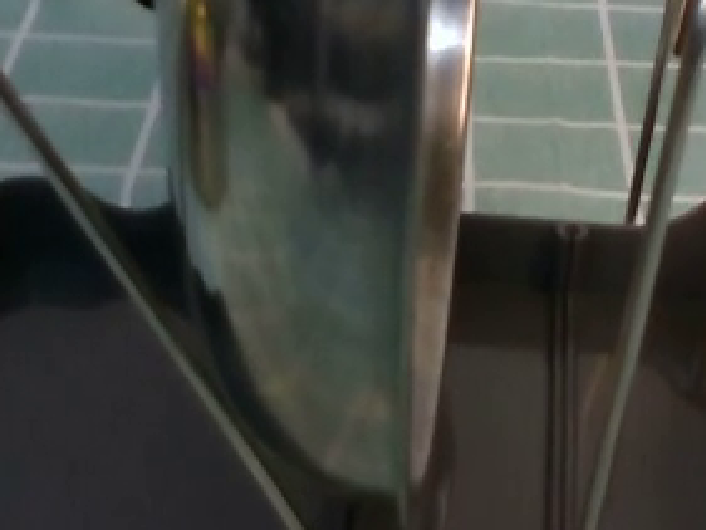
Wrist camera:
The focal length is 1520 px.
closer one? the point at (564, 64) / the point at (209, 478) Between the point at (209, 478) and the point at (564, 64), the nearer to the camera turns out to be the point at (209, 478).
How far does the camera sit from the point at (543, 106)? The point at (543, 106) is at a depth of 0.606 m.
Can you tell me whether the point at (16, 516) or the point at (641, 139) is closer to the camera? Comparing the point at (16, 516) and the point at (641, 139), the smaller distance from the camera belongs to the point at (16, 516).
